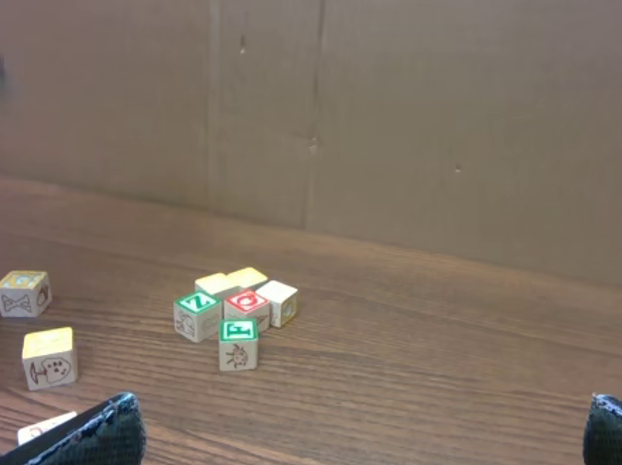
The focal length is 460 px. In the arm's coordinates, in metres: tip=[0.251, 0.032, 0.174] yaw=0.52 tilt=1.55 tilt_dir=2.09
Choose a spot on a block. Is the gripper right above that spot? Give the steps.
Block: at (50, 352)
Spot straight below the gripper: below the image
Offset right in the image ~ -0.207 m
Offset up in the image ~ 0.189 m
Image right, in the arm's axes = (cos(yaw), sin(yaw)) = (cos(0.52), sin(0.52)) = (0.868, 0.497)
Image up, in the arm's axes = (-sin(yaw), cos(yaw)) = (-0.497, 0.868)
Move = offset right * image right + offset up * image up = -0.207 * (0.868, 0.497) + 0.189 * (-0.497, 0.868) = (-0.274, 0.061) m
Target = tip + move = (0.251, 0.032) + (-0.274, 0.061) = (-0.023, 0.093) m
Distance to move = sqrt((-0.274)**2 + 0.061**2) = 0.281 m
Lined up (within 0.02 m)? 0.281 >= 0.02, so no
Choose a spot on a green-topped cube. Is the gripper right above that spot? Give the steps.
Green-topped cube: at (239, 337)
Spot straight below the gripper: below the image
Offset right in the image ~ -0.082 m
Offset up in the image ~ 0.233 m
Image right, in the arm's axes = (cos(yaw), sin(yaw)) = (cos(0.52), sin(0.52)) = (0.868, 0.497)
Image up, in the arm's axes = (-sin(yaw), cos(yaw)) = (-0.497, 0.868)
Move = offset right * image right + offset up * image up = -0.082 * (0.868, 0.497) + 0.233 * (-0.497, 0.868) = (-0.187, 0.161) m
Target = tip + move = (0.251, 0.032) + (-0.187, 0.161) = (0.064, 0.193) m
Distance to move = sqrt((-0.187)**2 + 0.161**2) = 0.247 m
Lined up (within 0.02 m)? 0.247 >= 0.02, so no
